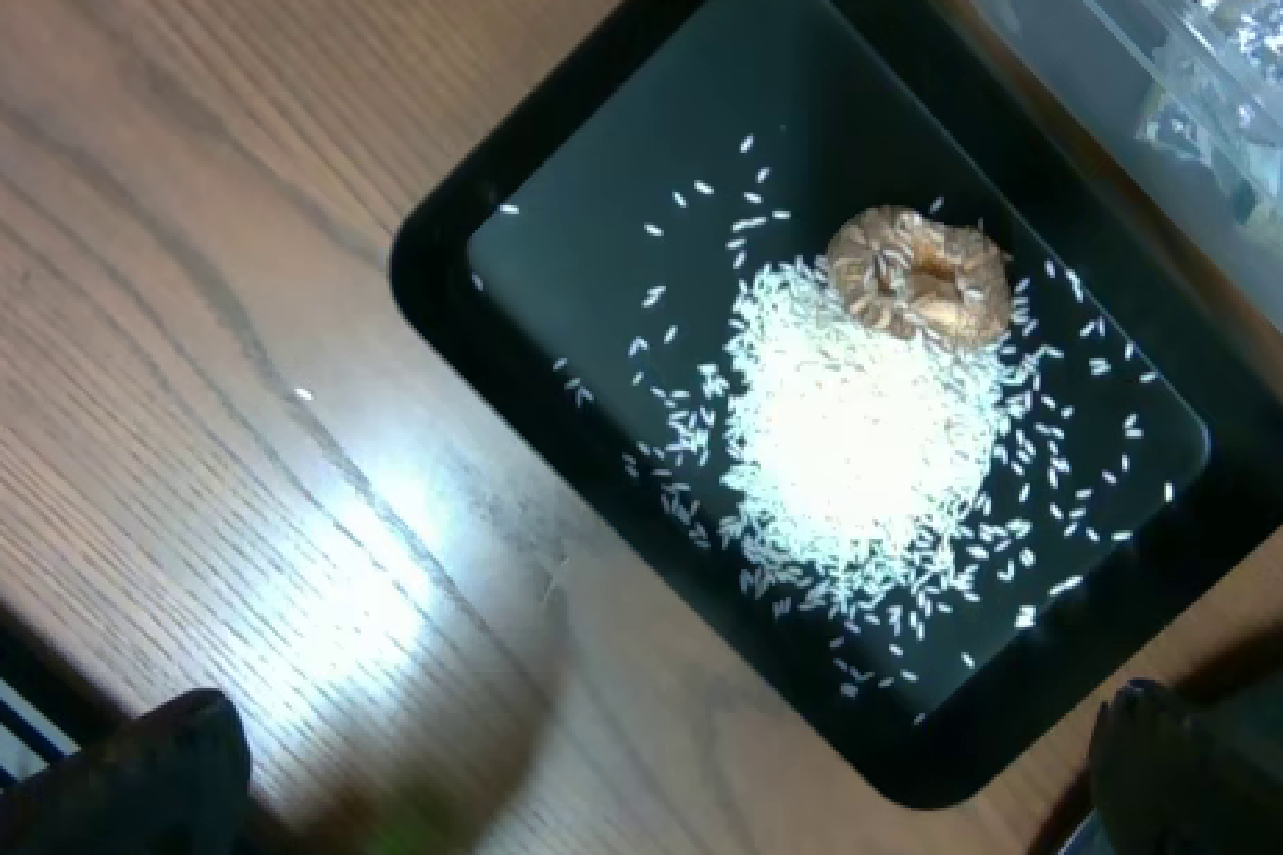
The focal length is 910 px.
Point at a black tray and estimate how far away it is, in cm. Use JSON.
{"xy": [781, 48], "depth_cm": 31.1}
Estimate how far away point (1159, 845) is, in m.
0.085
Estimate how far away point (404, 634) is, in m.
0.343
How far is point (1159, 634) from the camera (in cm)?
31.2
